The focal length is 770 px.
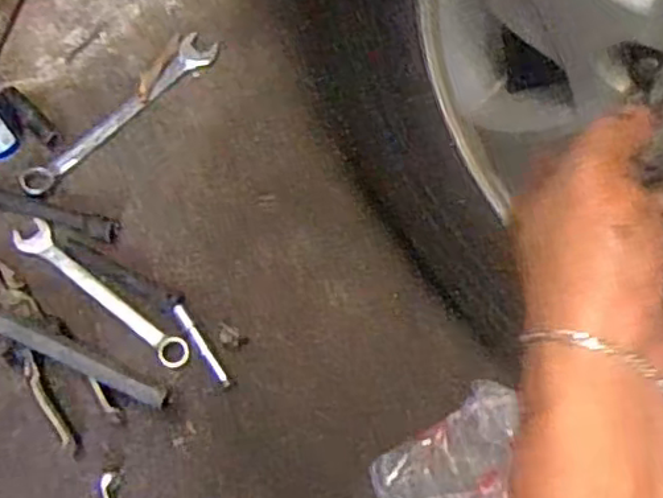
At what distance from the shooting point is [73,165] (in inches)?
31.49

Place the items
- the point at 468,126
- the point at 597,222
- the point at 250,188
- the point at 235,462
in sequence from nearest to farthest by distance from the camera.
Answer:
the point at 597,222 → the point at 468,126 → the point at 235,462 → the point at 250,188

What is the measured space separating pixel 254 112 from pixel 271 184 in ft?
0.295

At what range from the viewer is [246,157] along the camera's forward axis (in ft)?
2.603

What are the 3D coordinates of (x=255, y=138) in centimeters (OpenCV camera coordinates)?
(-7.8, -11.5, 80.2)

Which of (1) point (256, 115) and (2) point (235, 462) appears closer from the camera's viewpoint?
(2) point (235, 462)

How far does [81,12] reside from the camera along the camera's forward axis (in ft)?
2.887

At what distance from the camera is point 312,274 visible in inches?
28.85

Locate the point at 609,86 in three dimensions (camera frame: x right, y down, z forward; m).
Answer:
(0.155, -0.090, 0.425)

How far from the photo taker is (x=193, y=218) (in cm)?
76.9

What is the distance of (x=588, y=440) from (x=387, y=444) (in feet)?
1.485

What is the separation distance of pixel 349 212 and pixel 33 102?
0.357m

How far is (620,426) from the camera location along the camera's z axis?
0.244m

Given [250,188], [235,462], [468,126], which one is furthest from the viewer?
[250,188]

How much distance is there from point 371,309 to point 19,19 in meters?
0.521

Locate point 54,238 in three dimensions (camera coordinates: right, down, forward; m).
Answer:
(-0.272, -0.010, 0.771)

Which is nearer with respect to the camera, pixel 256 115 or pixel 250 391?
pixel 250 391

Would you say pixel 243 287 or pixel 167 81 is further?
pixel 167 81

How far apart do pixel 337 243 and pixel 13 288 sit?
1.021ft

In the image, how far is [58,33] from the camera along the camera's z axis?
86.6cm

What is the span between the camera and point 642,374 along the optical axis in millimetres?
251

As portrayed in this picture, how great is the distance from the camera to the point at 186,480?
676 millimetres

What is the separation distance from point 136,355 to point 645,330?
53.4 centimetres
